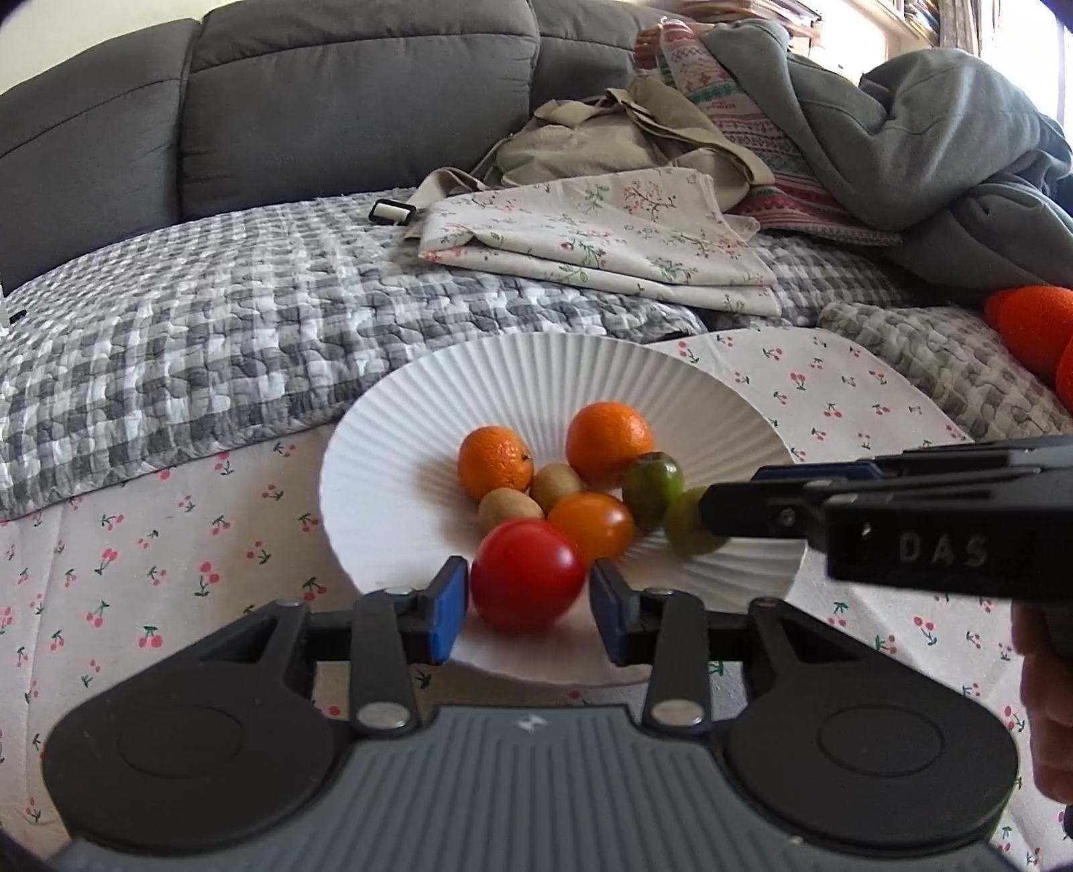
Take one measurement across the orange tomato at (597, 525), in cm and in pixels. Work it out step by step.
Actual size: about 3.3 cm
Edge pixels: (570, 496), (624, 553)
Size in the image = sqrt((624 - 570)^2 + (553 - 496)^2) = 79 px
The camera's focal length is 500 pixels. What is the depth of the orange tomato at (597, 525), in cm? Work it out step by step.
Distance from the camera = focal length * actual size / size in the image = 500 * 3.3 / 79 = 20.9 cm
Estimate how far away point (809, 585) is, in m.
0.21
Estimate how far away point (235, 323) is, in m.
0.28
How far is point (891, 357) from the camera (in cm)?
34.1
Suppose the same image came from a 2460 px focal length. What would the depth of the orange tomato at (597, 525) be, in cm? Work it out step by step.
Distance from the camera = focal length * actual size / size in the image = 2460 * 3.3 / 79 = 102.8 cm
